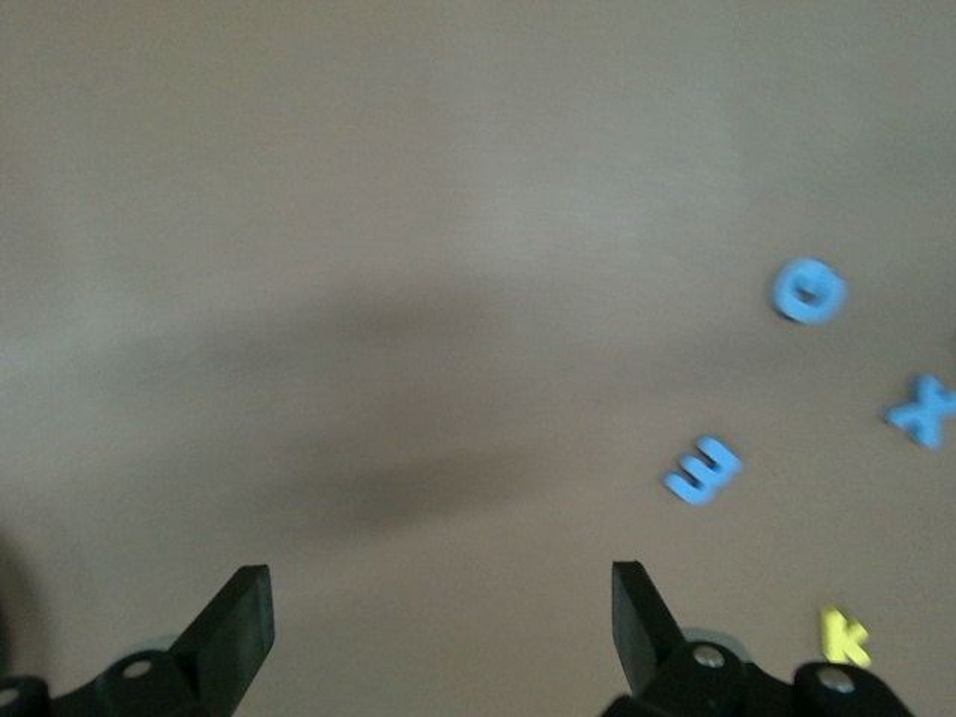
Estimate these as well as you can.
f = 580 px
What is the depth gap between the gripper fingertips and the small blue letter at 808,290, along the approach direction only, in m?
0.147
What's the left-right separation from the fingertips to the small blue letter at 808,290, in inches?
right 7.3
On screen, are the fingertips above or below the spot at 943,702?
above
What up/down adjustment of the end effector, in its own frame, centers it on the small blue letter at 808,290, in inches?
up 3.2
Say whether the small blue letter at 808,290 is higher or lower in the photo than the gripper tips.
higher
